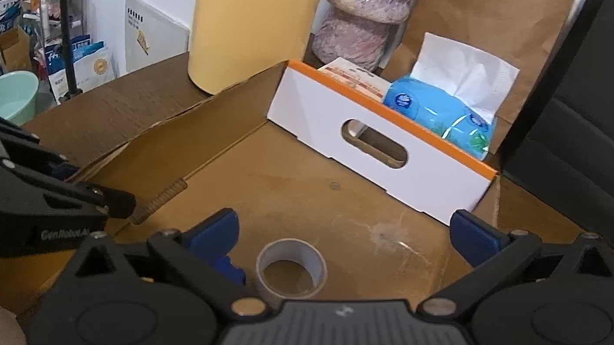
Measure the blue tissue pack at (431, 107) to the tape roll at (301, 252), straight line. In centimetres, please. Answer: 22.2
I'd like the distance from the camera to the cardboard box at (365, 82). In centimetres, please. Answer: 41.9
